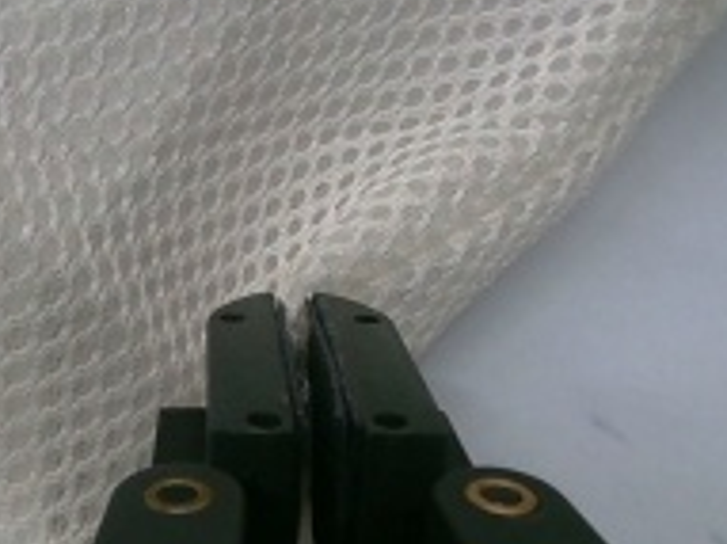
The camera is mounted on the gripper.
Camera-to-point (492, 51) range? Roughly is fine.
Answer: 0.14 m
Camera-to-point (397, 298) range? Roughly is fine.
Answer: 0.13 m
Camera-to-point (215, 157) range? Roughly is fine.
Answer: 0.13 m
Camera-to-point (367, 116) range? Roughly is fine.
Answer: 0.14 m
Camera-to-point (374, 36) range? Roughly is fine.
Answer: 0.14 m
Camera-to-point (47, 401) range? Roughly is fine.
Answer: 0.11 m
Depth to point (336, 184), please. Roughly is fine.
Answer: 0.14 m
